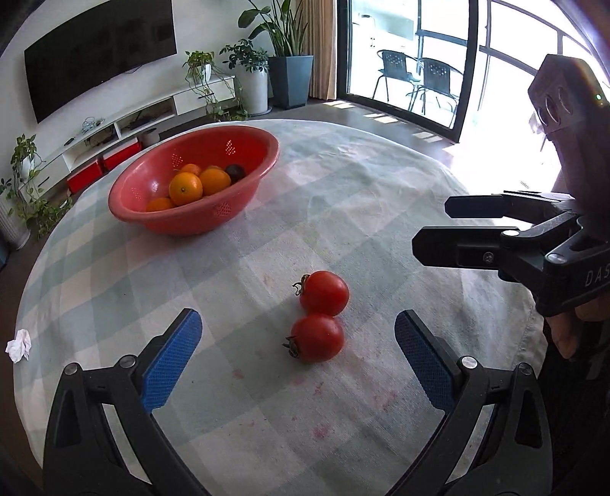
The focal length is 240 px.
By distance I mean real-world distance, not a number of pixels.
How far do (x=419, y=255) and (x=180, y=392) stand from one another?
0.169m

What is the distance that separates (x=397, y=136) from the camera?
156.2cm

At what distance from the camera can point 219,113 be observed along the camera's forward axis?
1594mm

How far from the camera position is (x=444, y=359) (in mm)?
64

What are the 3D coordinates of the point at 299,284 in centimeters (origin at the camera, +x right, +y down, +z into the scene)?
(0.1, 3.2, 18.1)

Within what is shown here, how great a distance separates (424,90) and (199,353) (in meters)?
2.572

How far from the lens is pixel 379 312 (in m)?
0.163

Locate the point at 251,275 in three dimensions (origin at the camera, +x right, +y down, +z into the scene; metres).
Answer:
(-0.038, 0.026, 0.189)

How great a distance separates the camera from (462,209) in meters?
0.159

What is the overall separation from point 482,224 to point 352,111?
7.027ft

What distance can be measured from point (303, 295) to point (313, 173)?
0.188 metres

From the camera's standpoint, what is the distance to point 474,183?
3.759ft

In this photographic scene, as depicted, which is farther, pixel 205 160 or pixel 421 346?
pixel 205 160

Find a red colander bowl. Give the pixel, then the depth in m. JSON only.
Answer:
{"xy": [244, 152], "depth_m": 0.281}

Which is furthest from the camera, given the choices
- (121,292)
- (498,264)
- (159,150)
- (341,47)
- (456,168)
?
(341,47)

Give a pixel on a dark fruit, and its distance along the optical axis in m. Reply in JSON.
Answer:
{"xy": [235, 171], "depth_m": 0.268}

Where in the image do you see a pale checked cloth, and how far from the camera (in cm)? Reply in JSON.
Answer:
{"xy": [343, 190], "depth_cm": 26.5}

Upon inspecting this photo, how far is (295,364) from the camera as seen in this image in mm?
140

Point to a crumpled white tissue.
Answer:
(20, 345)

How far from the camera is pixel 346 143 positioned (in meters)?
0.358

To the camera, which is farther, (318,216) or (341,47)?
(341,47)
